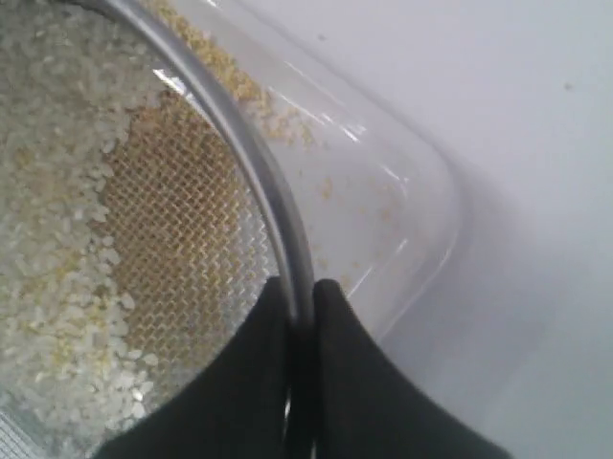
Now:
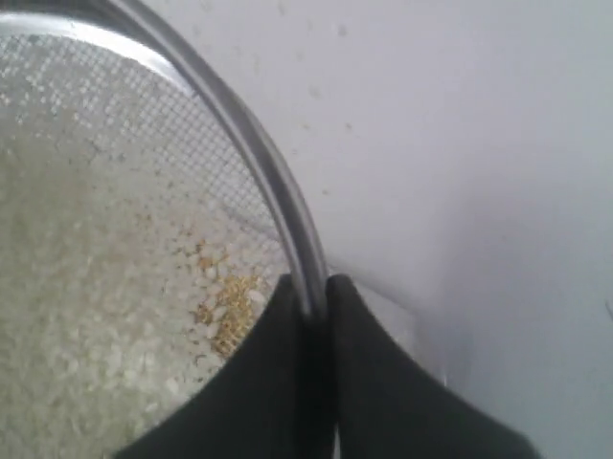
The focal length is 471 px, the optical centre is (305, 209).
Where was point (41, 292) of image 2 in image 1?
out of view
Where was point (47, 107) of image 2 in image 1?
out of view
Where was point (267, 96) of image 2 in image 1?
out of view
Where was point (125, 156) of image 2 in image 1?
out of view
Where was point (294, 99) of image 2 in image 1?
out of view
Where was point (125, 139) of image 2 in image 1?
out of view
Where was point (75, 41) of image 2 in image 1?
out of view
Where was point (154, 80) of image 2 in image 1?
out of view
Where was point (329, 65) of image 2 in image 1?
out of view
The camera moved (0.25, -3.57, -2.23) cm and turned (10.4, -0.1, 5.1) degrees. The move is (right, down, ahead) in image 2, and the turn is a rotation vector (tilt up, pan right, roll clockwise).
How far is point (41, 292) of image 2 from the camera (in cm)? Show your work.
Same point in image 1: out of view, so can't triangulate
Depth ≈ 12.7 cm
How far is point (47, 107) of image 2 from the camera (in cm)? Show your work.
Same point in image 1: out of view, so can't triangulate
Depth ≈ 12.7 cm
